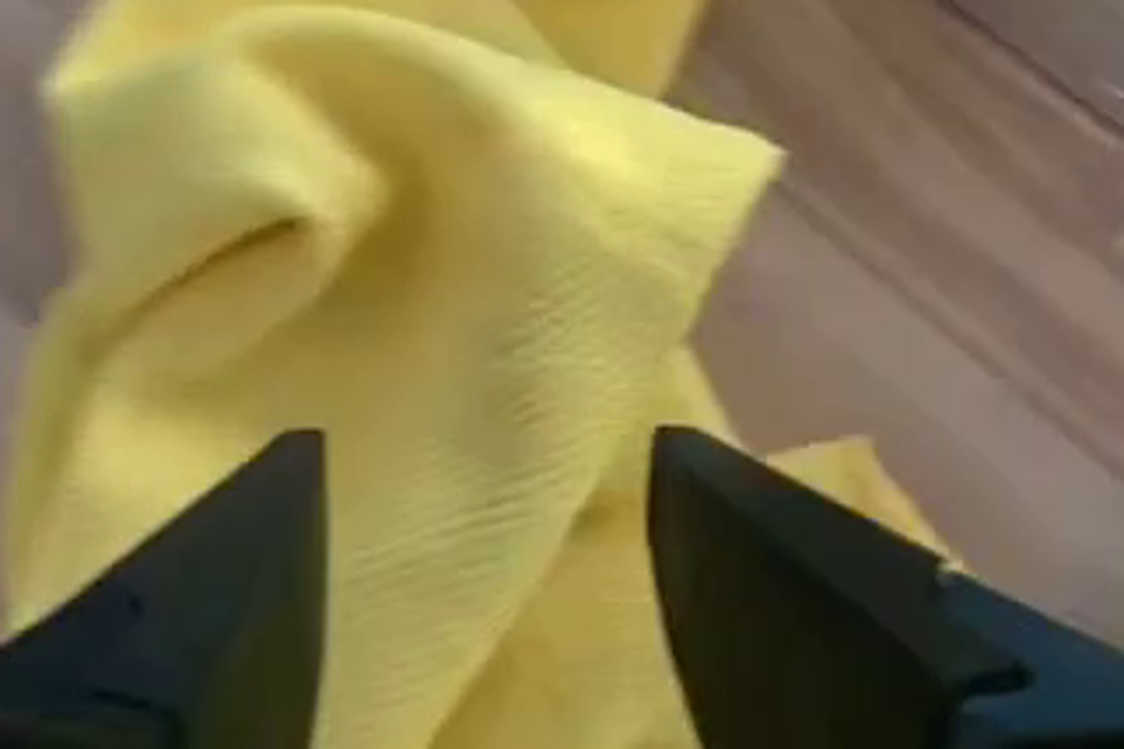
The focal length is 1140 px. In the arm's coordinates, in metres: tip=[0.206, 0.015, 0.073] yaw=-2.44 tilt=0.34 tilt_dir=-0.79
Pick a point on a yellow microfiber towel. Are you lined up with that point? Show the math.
Yellow microfiber towel: pixel (411, 215)
Spot straight below the gripper: (488, 426)
Error right in the image: about -0.010 m
Error up in the image: about 0.027 m
Image right, in the arm's axes = (cos(yaw), sin(yaw)) = (cos(-2.44), sin(-2.44)) = (-0.764, -0.645)
Image up, in the arm's axes = (-sin(yaw), cos(yaw)) = (0.645, -0.764)
Move = error right * image right + error up * image up = -0.010 * (-0.764, -0.645) + 0.027 * (0.645, -0.764) = (0.025, -0.014) m
Target = tip + move = (0.206, 0.015) + (0.025, -0.014) = (0.231, 0.001) m
Length of the move = sqrt(0.025^2 + (-0.014)^2) = 0.029 m
Lined up (within 0.02 m)? 0.029 >= 0.02, so no
